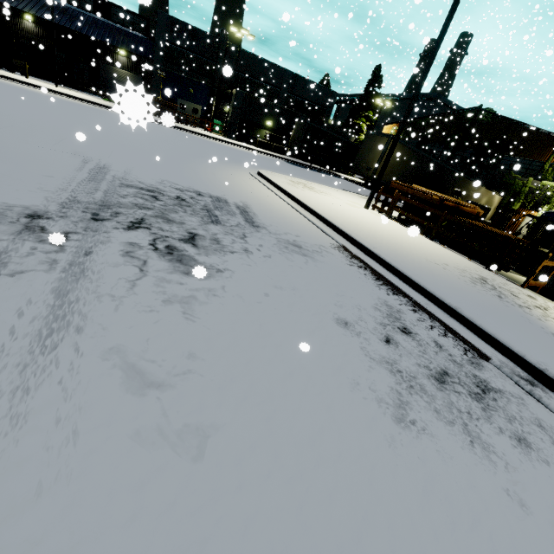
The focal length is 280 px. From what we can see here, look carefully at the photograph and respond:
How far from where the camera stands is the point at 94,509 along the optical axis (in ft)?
5.14

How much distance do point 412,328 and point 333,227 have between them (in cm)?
474

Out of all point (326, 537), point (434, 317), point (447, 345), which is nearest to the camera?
point (326, 537)

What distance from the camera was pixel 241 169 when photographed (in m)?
15.3

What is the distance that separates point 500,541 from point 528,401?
7.92ft

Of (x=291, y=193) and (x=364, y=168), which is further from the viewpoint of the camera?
(x=364, y=168)

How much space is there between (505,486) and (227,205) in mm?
7571

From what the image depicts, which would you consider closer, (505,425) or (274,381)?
(274,381)

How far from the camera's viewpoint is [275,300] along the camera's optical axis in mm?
4117

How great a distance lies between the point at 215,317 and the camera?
11.0 ft

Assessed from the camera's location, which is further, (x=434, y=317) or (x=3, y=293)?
(x=434, y=317)

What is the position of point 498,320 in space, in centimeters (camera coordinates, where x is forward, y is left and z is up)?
(532, -424, -84)

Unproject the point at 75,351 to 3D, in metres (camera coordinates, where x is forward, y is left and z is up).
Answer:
(2.40, 1.74, -0.65)

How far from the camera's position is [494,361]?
14.0 ft

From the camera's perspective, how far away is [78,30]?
30062mm

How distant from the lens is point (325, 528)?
5.90 ft

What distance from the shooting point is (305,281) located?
496 centimetres

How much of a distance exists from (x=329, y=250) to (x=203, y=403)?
210 inches

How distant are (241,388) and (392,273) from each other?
16.9ft

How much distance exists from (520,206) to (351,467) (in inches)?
1215

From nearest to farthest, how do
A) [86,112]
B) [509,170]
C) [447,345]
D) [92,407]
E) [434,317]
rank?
[92,407] → [447,345] → [434,317] → [86,112] → [509,170]

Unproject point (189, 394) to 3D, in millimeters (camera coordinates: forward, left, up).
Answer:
(2363, 750, -1001)

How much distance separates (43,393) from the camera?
2.03 meters
